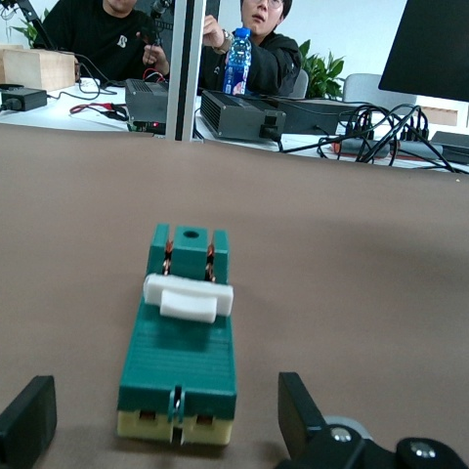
the switch length: 103 mm
required jaw opening for the switch: 40 mm
